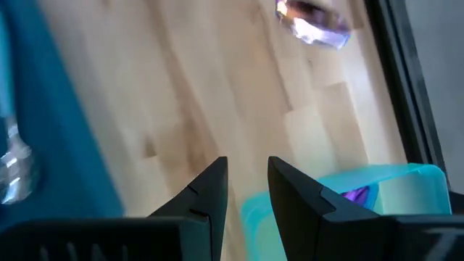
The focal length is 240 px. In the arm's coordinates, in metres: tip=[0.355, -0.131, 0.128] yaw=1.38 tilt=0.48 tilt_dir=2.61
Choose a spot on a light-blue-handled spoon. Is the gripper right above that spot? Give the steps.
Light-blue-handled spoon: pixel (18, 169)
Spot straight below the gripper: (220, 160)
Gap right in the image ~ -0.167 m
Gap up in the image ~ -0.006 m
Image right, in the arm's axes = (cos(yaw), sin(yaw)) = (cos(1.38), sin(1.38)) = (0.190, 0.982)
Image up, in the arm's axes = (-sin(yaw), cos(yaw)) = (-0.982, 0.190)
Move = gap right * image right + gap up * image up = -0.167 * (0.190, 0.982) + (-0.006) * (-0.982, 0.190) = (-0.026, -0.165) m
New position = tip + move = (0.355, -0.131) + (-0.026, -0.165) = (0.329, -0.296) m
Length of the move = sqrt((-0.026)**2 + (-0.165)**2) = 0.167 m
Lined up (within 0.02 m)? 0.167 >= 0.02, so no
